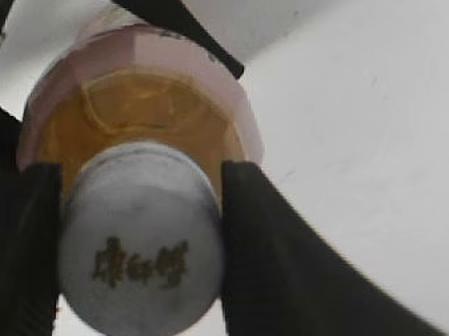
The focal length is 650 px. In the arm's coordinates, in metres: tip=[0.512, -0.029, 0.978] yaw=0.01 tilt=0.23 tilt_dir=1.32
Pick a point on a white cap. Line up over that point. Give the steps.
White cap: pixel (140, 240)
Going straight down, the gripper lands at: (143, 213)
Error right in the image ≈ -0.002 m
Error up in the image ≈ 0.003 m
Image right, in the arm's axes = (cos(yaw), sin(yaw)) = (cos(0.01), sin(0.01)) = (1.000, 0.010)
Image up, in the arm's axes = (-sin(yaw), cos(yaw)) = (-0.010, 1.000)
Move = error right × image right + error up × image up = -0.002 × (1.000, 0.010) + 0.003 × (-0.010, 1.000) = (-0.002, 0.003) m
New position = tip + move = (0.512, -0.029) + (-0.002, 0.003) = (0.510, -0.026) m
Distance to move = √((-0.002)² + 0.003²) = 0.004 m
Lined up to begin with (within 0.02 m)? 0.004 < 0.02, so yes
